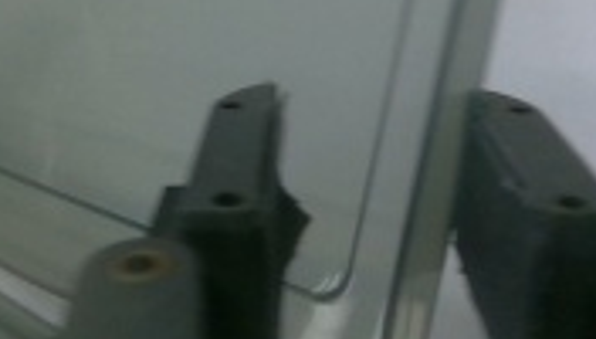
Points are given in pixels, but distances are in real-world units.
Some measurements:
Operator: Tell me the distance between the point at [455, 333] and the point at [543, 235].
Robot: 0.041 m
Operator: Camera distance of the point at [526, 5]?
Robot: 0.150 m
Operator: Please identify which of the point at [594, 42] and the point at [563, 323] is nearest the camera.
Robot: The point at [563, 323]
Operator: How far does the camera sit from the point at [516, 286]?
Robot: 0.076 m
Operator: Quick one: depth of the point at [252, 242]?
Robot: 0.075 m
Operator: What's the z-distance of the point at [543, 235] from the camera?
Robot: 0.071 m
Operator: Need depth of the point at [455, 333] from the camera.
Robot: 0.108 m
